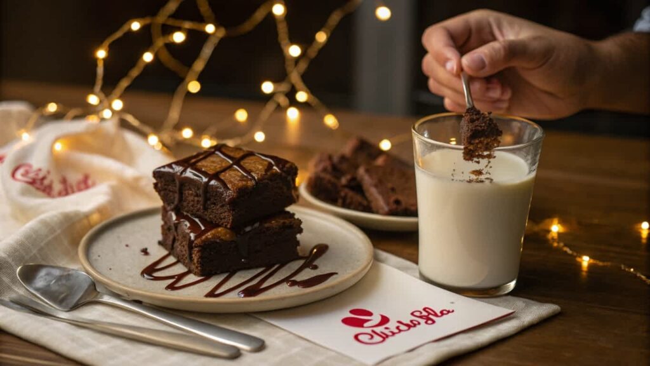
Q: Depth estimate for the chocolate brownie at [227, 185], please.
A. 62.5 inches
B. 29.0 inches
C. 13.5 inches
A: B. 29.0 inches
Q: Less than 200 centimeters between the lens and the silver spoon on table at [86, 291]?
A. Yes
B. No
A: A. Yes
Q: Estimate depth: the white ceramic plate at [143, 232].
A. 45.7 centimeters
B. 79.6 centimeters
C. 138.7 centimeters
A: B. 79.6 centimeters
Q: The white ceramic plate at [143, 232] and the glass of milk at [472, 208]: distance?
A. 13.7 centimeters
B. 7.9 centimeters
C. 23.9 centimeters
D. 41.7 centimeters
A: C. 23.9 centimeters
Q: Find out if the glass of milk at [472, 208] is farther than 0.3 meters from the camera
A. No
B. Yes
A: B. Yes
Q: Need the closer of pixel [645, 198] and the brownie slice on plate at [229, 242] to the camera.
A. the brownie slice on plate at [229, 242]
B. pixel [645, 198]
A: A. the brownie slice on plate at [229, 242]
